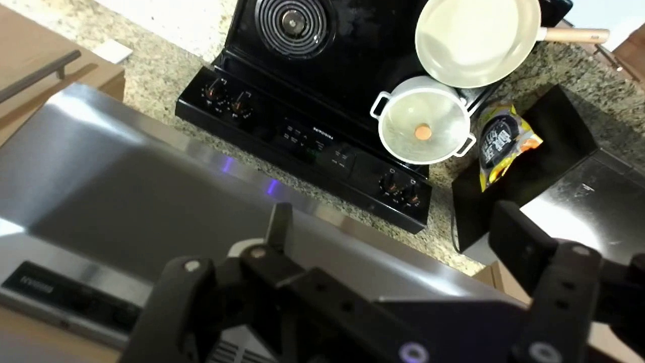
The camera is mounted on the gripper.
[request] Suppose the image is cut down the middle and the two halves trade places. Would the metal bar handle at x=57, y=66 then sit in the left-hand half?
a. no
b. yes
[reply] a. no
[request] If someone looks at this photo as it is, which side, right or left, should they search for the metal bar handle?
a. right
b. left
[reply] b. left
